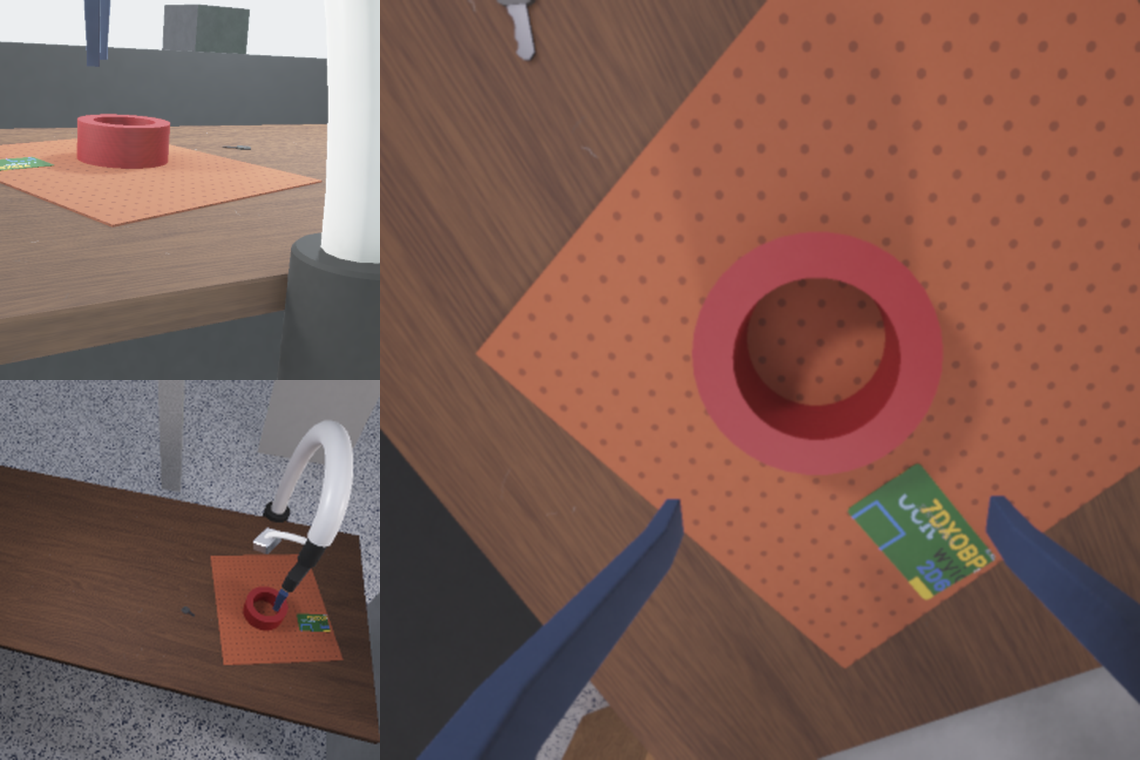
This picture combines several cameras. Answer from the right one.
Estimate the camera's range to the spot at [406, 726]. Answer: The photo places the spot at [406, 726] at a depth of 45.3cm.
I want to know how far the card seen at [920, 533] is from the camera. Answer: Relative to the camera, the card seen at [920, 533] sits at a depth of 27.7cm.
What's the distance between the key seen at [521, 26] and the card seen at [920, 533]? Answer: Measured in 3D, the distance from the key seen at [521, 26] to the card seen at [920, 533] is 34.0cm.
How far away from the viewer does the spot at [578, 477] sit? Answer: In this image, the depth of the spot at [578, 477] is roughly 29.6cm.
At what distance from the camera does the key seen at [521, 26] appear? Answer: Along the camera's viewing axis, the key seen at [521, 26] is 22.3cm out.
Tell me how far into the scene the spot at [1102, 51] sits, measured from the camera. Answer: The z-distance from the camera to the spot at [1102, 51] is 19.6cm.
